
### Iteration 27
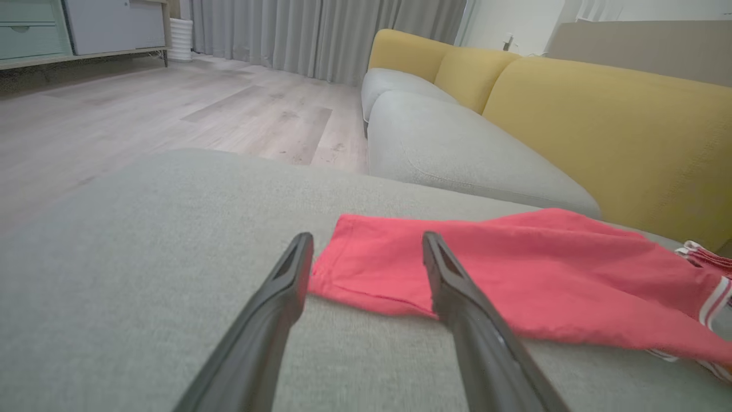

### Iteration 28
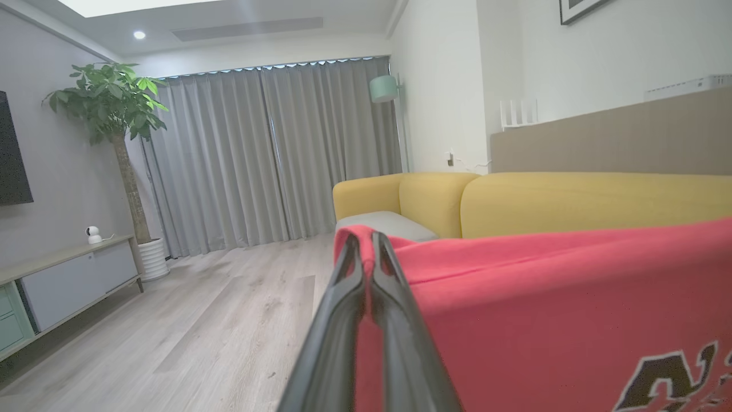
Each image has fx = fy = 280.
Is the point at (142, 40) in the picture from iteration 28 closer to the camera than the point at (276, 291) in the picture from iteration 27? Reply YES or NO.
NO
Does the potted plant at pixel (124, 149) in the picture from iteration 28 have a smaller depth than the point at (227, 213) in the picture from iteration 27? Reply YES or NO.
NO
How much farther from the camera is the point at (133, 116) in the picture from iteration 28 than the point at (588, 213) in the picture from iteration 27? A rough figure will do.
1708 millimetres
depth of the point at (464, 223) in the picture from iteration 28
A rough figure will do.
1475 millimetres
